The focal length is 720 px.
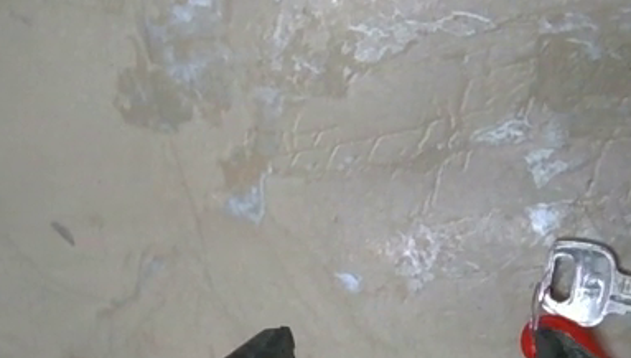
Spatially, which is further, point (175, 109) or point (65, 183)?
point (65, 183)

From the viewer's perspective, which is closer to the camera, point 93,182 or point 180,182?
point 180,182

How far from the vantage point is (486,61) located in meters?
0.19

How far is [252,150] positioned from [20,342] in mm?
213

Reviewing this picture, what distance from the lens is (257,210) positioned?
0.26 m

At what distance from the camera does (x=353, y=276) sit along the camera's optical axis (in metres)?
0.24

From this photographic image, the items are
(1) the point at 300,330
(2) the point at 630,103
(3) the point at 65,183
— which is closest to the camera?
(2) the point at 630,103

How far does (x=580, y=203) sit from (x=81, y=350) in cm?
26.4

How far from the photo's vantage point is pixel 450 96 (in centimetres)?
20.3

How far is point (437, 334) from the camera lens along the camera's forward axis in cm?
23.2

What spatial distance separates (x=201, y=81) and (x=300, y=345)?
10.2 cm

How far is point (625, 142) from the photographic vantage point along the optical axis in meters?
0.18

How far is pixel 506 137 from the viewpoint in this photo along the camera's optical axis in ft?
0.65

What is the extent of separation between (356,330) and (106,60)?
135 mm

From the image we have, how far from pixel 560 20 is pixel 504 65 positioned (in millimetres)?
19

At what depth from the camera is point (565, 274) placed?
198 mm

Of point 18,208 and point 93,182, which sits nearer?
point 93,182

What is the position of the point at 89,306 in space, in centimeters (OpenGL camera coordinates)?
(-10.2, -5.9, -34.2)

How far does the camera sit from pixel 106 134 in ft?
0.97

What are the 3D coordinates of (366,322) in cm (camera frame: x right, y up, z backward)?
(1.8, -5.0, -24.8)

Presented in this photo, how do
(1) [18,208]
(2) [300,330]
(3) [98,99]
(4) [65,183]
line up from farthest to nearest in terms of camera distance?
1. (1) [18,208]
2. (4) [65,183]
3. (3) [98,99]
4. (2) [300,330]

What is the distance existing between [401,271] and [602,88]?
89 millimetres

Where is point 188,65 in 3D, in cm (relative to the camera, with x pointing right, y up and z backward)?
(-4.2, 3.8, -25.8)
